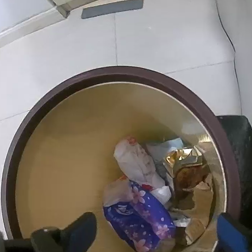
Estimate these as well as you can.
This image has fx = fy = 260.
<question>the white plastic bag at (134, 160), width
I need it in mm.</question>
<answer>43 mm</answer>
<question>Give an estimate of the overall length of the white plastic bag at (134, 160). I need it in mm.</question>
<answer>121 mm</answer>
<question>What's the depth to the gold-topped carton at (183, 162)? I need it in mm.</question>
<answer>388 mm</answer>
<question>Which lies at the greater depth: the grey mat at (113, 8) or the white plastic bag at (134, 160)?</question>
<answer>The grey mat</answer>
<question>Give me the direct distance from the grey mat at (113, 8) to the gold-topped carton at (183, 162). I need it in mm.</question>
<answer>748 mm</answer>
